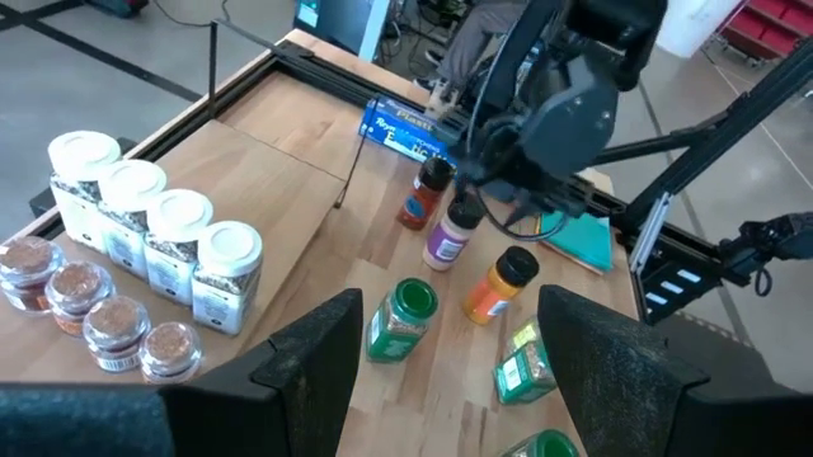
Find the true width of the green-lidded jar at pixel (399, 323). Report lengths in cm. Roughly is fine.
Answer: 5 cm
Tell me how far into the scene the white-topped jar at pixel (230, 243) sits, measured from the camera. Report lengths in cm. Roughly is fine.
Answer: 31 cm
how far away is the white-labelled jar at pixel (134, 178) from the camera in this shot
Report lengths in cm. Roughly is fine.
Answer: 31 cm
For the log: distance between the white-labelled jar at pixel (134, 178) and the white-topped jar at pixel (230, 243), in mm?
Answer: 92 mm
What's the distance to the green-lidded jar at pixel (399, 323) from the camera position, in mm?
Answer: 393 mm
